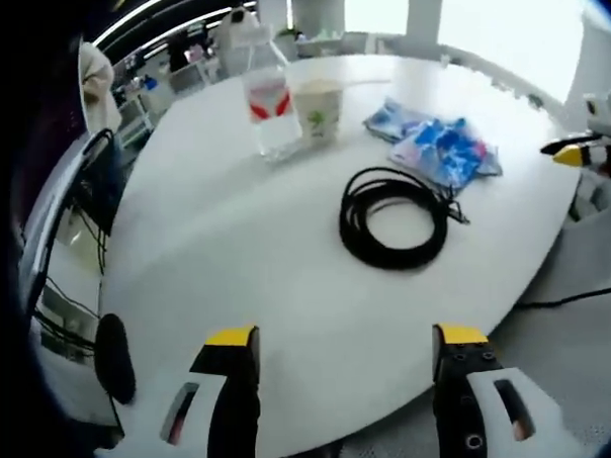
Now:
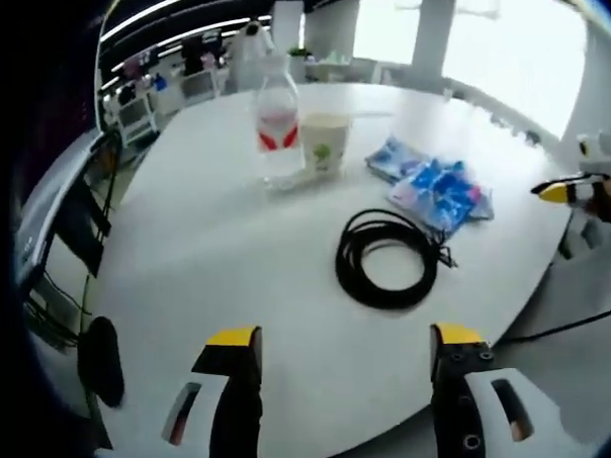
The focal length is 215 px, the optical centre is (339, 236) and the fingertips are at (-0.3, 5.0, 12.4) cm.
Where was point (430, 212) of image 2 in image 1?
[436, 169]
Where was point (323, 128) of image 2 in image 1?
[315, 94]
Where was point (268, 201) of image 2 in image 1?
[266, 172]
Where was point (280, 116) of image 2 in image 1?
[270, 86]
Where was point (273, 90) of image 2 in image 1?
[260, 61]
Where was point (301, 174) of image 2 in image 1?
[298, 142]
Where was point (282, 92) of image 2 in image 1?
[269, 62]
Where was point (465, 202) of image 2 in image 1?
[471, 159]
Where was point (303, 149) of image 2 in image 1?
[298, 117]
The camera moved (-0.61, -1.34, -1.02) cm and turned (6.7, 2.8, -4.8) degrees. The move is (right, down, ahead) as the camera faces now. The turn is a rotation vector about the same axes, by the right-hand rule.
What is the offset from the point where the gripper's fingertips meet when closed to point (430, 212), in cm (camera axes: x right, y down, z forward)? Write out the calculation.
In image 1: (436, 169)
Lens distortion: too large to triangulate
Depth ≈ 24.1 cm
Right of the camera ≈ 10.9 cm
Down from the camera ≈ -2.9 cm
From the fingertips = (right, down, depth) − fingertips = (10.9, -2.9, 24.1) − (-0.3, 5.0, 12.4) = (11.2, -7.9, 11.7) cm
Between the fingers? no
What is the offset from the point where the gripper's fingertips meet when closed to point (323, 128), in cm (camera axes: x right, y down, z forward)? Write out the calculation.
In image 1: (315, 94)
Lens distortion: too large to triangulate
Depth ≈ 23.9 cm
Right of the camera ≈ -2.0 cm
Down from the camera ≈ -13.2 cm
From the fingertips = (right, down, depth) − fingertips = (-2.0, -13.2, 23.9) − (-0.3, 5.0, 12.4) = (-1.7, -18.2, 11.5) cm
Between the fingers? no
